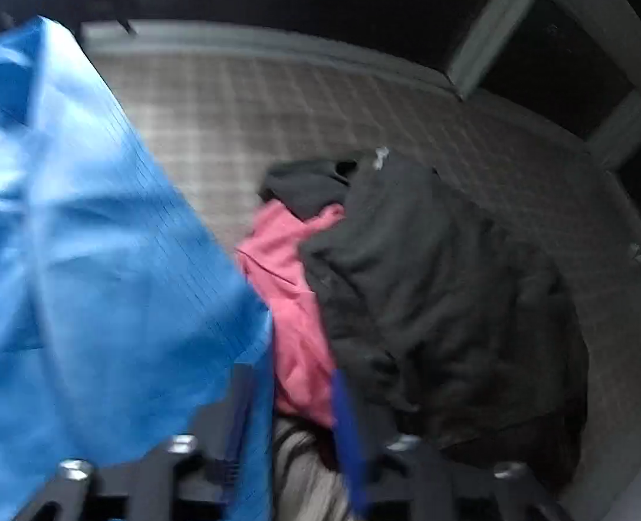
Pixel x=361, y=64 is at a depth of 59 centimeters.
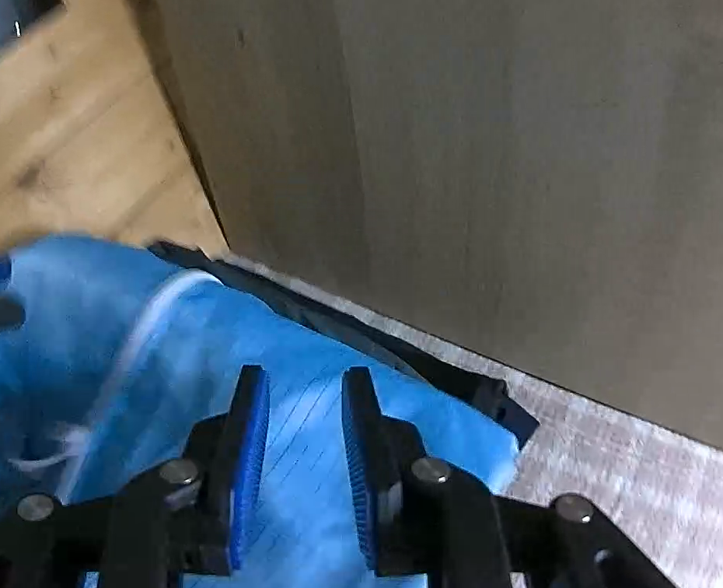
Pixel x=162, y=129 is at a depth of 40 centimeters.
